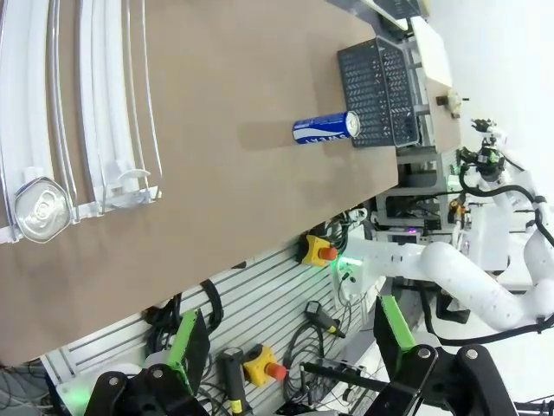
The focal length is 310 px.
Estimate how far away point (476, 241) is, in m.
2.31
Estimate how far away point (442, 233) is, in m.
2.60
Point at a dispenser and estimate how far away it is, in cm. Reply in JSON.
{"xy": [104, 104], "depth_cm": 34.7}
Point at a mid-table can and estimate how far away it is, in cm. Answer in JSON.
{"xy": [325, 129], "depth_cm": 58.7}
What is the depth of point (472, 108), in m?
3.07
